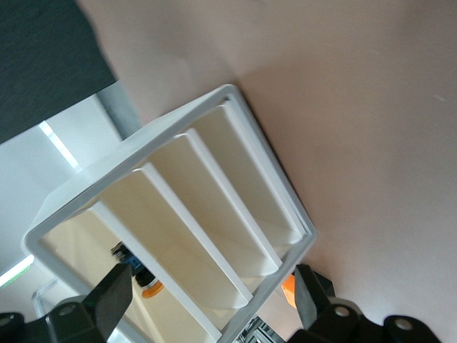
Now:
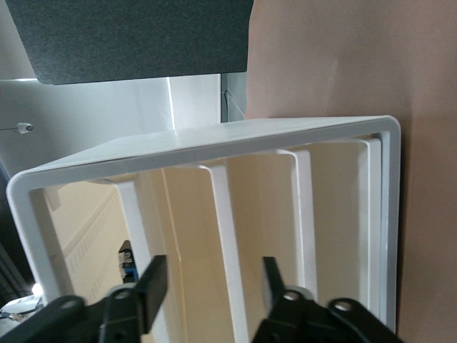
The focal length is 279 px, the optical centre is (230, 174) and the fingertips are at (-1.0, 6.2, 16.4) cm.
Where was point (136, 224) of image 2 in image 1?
[120, 229]
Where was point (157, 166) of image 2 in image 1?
[107, 185]
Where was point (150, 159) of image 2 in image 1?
[100, 183]
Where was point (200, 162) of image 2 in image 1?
[132, 168]
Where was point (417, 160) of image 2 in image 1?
[255, 101]
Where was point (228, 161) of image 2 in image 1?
[149, 158]
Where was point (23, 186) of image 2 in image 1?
[33, 241]
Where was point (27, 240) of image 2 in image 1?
[55, 272]
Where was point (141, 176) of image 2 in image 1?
[101, 195]
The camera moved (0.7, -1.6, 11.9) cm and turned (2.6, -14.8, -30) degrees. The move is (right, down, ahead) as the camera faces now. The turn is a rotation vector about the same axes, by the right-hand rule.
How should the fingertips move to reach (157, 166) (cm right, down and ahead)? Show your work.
In image 1: (107, 185)
Lens distortion: small
Corrected for the turn = (107, 185) rotated by (-2.6, 14.8, 30) degrees = (190, 155)
Shift in x = 190 − 157 = 33 px
Pixels from centre = 190 − 230 = -40 px
Depth = (focal length × move right − pixels from centre × move ahead) / shift = (279 × 0.7 − (-40) × 11.9) / 33 = (195.3 − (-476)) / 33 = 671.3 / 33 = 20.3 cm
Right of the camera = (x − centre x) × depth / focal length = (157 − 230) × 20.3 / 279 = -5.3 cm
Down from the camera = (y − centre y) × depth / focal length = (166 − 174) × 20.3 / 279 = -0.6 cm
From the fingertips = (right, down, depth) − fingertips = (-5.3, -0.6, 20.3) − (-1.0, 6.2, 16.4) = (-4.3, -6.8, 3.9) cm
Would closing now pinch that exact spot? no
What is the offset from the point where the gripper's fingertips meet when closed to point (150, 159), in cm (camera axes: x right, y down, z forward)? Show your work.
In image 1: (100, 183)
Lens distortion: small
Corrected for the turn = (100, 183) rotated by (-2.6, 14.8, 30) degrees = (186, 151)
Shift in x = 186 − 150 = 36 px
Pixels from centre = 186 − 230 = -44 px
Depth = (focal length × move right − pixels from centre × move ahead) / shift = (279 × 0.7 − (-44) × 11.9) / 36 = (195.3 − (-523.6)) / 36 = 718.9 / 36 = 20.0 cm
Right of the camera = (x − centre x) × depth / focal length = (150 − 230) × 20.0 / 279 = -5.7 cm
Down from the camera = (y − centre y) × depth / focal length = (159 − 174) × 20.0 / 279 = -1.1 cm
From the fingertips = (right, down, depth) − fingertips = (-5.7, -1.1, 20.0) − (-1.0, 6.2, 16.4) = (-4.7, -7.3, 3.6) cm
Would closing now pinch that exact spot? no
